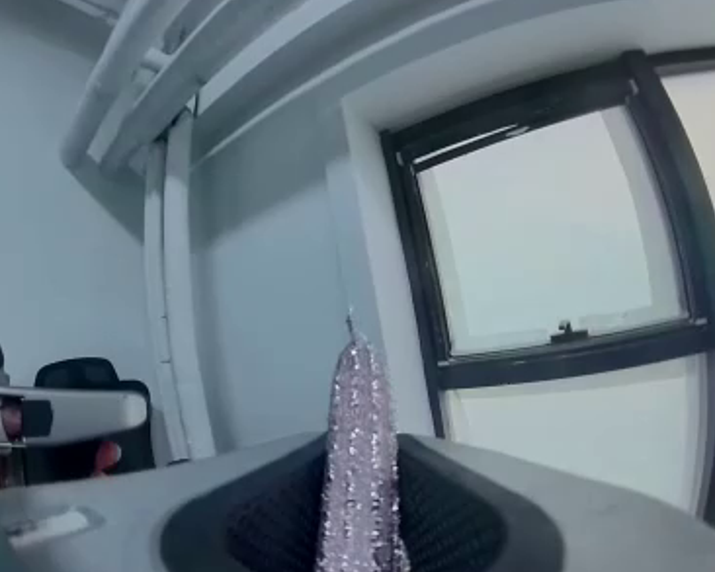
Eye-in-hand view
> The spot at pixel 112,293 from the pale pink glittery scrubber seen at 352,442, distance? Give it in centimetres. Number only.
145.6
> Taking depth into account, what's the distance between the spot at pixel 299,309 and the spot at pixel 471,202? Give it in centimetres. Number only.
68.6
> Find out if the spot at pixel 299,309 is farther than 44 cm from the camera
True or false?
True.
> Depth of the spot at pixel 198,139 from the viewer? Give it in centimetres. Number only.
116.2
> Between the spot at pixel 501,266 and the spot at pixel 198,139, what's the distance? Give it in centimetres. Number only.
137.1
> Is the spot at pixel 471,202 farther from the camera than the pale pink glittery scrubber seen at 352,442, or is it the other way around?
spot at pixel 471,202
